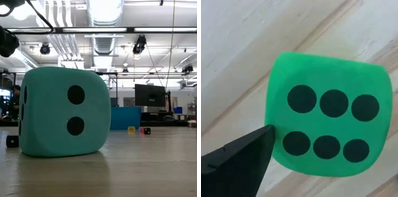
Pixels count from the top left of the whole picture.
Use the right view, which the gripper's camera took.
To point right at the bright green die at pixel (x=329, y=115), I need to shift 0.6 cm to the left and 1.1 cm up.
